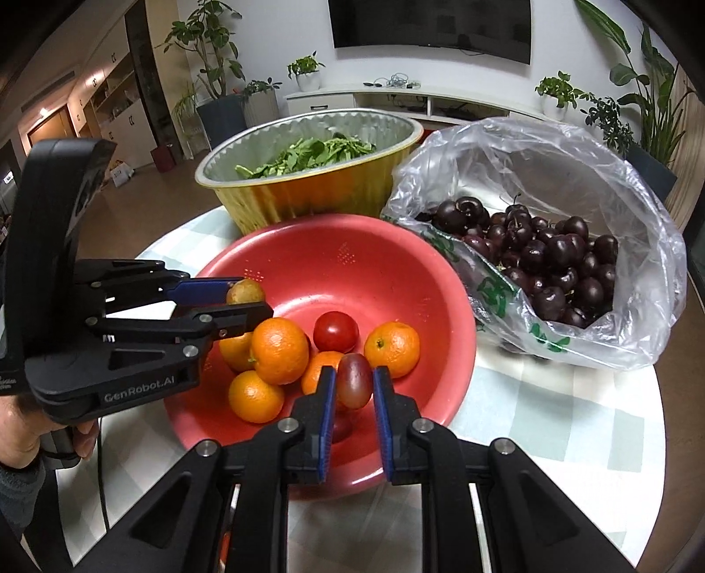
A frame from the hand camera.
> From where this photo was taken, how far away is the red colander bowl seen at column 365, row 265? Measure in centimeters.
around 21.0 cm
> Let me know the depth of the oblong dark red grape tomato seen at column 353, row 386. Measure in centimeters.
around 11.5 cm
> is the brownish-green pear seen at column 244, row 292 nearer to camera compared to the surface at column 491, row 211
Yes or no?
yes
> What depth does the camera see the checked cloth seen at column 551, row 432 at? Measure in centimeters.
around 14.0 cm
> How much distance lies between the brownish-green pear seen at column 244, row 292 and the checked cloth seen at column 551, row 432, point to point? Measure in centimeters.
around 23.5 cm
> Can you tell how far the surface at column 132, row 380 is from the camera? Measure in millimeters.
around 73 mm
